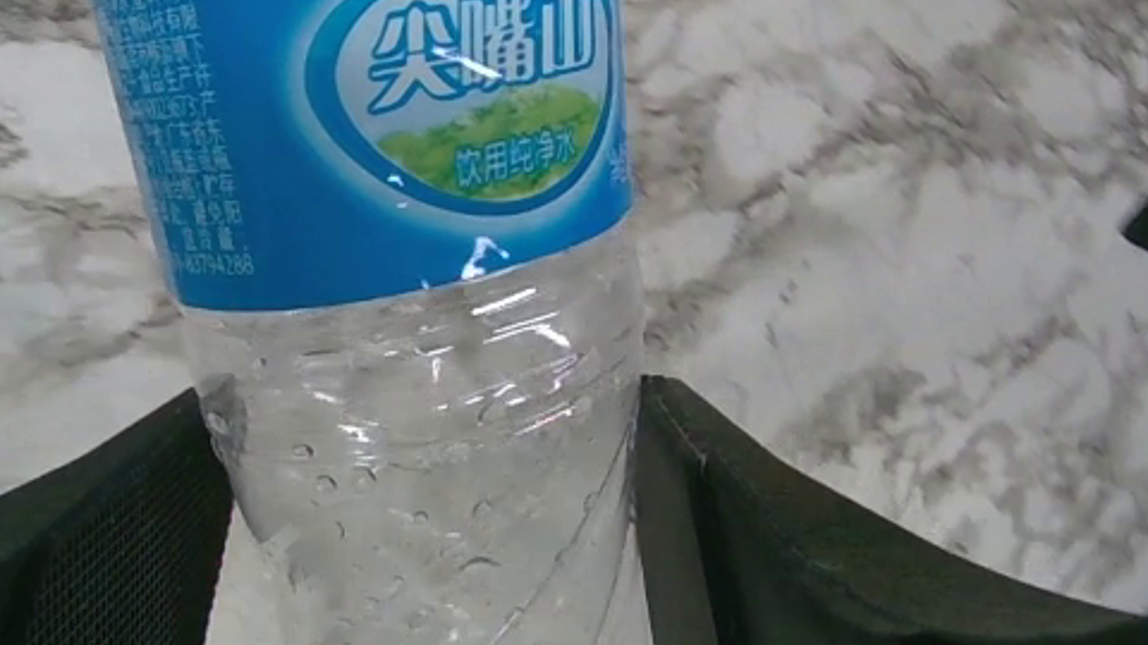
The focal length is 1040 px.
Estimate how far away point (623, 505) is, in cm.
12.7
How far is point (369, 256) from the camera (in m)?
0.106
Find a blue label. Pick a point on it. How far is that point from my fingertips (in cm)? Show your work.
Where the fingertips would meet: pixel (432, 398), depth ≈ 14.9 cm
Blue label: pixel (364, 51), depth ≈ 10.0 cm
Ahead = object depth − fingertip depth = 10.0 − 14.9 = -4.9 cm
Right of the fingertips ≈ -0.4 cm
Down from the fingertips ≈ -3.9 cm
Total distance = √(ahead² + right² + down²) = √((-4.9)² + (-0.4)² + (-3.9)²) = 6.3 cm
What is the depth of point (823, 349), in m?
0.450
